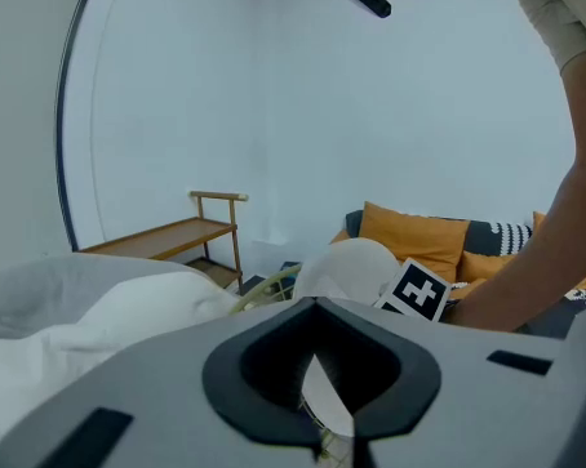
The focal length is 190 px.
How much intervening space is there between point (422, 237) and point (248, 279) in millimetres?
1165

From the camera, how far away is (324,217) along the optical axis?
1.202 meters

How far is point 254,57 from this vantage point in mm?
1001

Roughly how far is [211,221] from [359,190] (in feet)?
2.617

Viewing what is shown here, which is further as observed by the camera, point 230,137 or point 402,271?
point 230,137

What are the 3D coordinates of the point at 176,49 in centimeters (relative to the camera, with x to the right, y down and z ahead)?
(-58.9, -84.0, 60.8)

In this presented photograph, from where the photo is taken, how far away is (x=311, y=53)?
87.0cm

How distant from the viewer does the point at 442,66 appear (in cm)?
60.2

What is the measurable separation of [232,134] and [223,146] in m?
0.101

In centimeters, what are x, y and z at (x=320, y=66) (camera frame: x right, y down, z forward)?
(14.8, -98.2, 88.2)

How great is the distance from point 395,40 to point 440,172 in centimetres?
77.8

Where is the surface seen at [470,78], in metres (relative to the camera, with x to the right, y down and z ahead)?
(0.905, -0.763, 0.558)

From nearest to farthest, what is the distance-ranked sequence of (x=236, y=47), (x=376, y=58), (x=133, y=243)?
(x=133, y=243) < (x=376, y=58) < (x=236, y=47)

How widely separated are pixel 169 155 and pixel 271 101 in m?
0.739

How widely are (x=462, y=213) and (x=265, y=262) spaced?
51.73 inches

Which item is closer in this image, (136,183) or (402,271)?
(402,271)

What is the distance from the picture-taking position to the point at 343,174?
1.057 m

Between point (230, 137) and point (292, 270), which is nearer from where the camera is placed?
point (292, 270)

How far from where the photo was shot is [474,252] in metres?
0.719

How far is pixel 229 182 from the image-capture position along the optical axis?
3.697 feet

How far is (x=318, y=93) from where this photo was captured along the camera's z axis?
0.952 m

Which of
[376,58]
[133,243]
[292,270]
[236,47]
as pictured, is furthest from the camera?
[236,47]

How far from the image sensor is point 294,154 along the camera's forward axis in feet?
3.781
